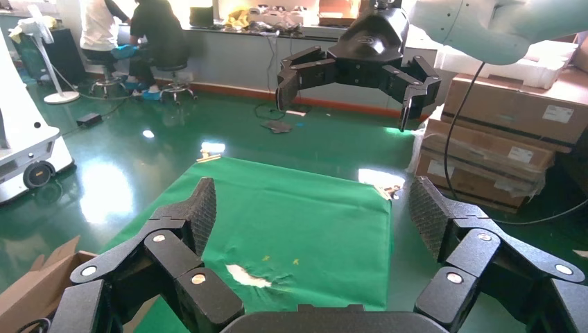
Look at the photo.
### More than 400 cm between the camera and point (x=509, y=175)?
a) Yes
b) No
b

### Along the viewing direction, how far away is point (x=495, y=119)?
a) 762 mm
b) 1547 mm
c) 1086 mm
b

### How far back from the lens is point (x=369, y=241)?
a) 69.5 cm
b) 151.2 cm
a

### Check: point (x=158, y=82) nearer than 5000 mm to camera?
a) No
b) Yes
b

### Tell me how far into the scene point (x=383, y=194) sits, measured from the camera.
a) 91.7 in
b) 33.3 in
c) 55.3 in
b

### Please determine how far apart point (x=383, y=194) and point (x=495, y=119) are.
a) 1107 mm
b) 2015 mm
a

